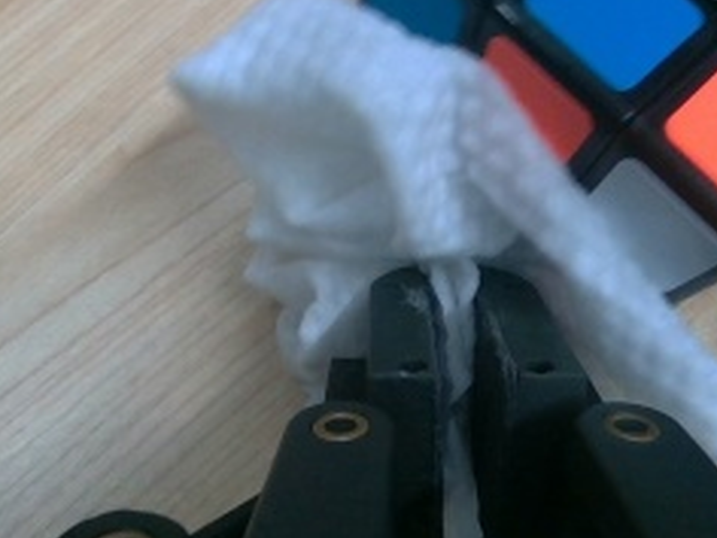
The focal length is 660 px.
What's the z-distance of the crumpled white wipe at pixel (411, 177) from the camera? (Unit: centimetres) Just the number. 7.9
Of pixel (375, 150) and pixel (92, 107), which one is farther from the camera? pixel (92, 107)
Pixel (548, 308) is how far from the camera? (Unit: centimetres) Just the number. 8.5
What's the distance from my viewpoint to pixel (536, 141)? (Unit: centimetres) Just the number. 7.5
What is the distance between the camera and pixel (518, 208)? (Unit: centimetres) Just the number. 7.9
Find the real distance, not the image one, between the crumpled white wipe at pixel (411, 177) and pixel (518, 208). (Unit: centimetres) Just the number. 1.3
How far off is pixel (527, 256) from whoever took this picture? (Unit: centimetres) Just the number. 8.5
